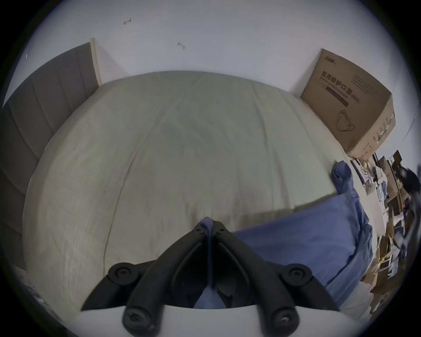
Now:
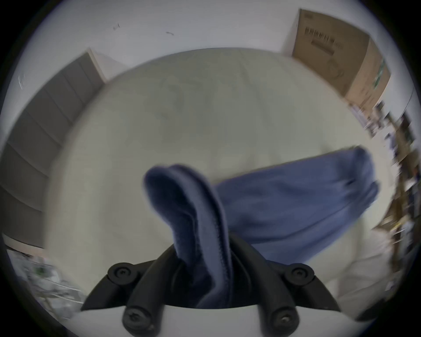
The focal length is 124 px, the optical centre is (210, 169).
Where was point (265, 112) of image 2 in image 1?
[287, 200]
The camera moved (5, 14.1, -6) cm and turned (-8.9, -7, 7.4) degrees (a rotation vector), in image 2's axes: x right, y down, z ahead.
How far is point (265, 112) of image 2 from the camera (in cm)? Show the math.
Same point in image 1: (287, 200)
Lens distortion: too large to triangulate
Estimated depth ≈ 25.1 cm
